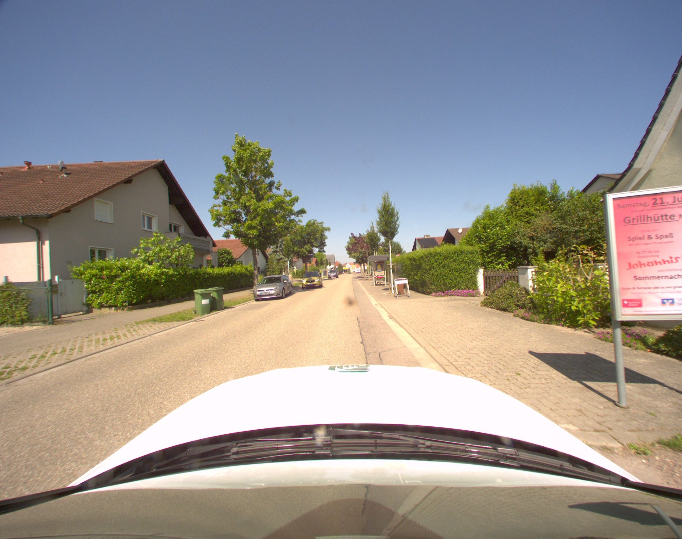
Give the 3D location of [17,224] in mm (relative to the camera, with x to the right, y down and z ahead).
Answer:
(-15517, -2043, 12059)

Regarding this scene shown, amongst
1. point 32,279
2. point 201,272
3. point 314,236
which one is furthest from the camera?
point 314,236

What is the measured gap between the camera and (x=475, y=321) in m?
6.67

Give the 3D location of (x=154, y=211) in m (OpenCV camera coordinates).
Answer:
(-14.04, -4.05, 18.68)

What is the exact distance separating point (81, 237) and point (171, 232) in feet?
20.4

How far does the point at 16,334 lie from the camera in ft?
25.4

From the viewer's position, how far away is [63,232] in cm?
1258

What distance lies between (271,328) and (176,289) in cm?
1237

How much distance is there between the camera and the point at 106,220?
598 inches

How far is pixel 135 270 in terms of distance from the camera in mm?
13281

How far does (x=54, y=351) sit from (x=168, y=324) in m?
2.85

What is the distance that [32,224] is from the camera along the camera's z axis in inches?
475

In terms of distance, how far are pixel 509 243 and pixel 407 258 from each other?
5.73 meters

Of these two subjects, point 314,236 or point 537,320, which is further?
point 314,236

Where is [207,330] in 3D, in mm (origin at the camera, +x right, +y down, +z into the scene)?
(-3913, 1745, 7227)

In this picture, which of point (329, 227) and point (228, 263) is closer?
point (228, 263)

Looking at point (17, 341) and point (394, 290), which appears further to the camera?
point (394, 290)

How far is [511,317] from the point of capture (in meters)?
6.84

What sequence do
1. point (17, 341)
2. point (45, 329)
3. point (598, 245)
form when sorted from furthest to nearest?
point (598, 245) > point (45, 329) > point (17, 341)

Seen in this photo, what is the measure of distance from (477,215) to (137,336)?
643 inches

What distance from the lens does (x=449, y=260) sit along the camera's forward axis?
12.7m

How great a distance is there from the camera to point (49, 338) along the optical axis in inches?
281

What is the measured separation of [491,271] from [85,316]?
1911 cm
